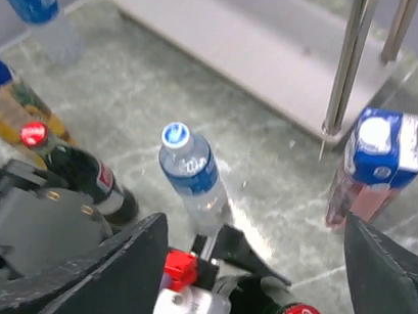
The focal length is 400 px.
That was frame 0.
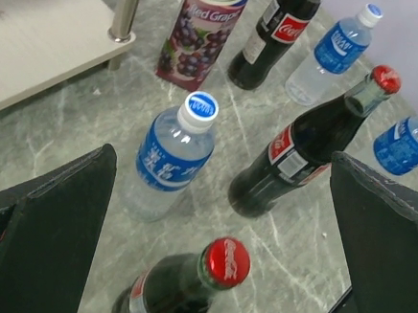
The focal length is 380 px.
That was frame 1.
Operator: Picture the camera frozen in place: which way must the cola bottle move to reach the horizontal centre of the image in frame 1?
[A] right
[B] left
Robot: [B] left
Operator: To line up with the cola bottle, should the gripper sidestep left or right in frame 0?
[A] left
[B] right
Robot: [A] left
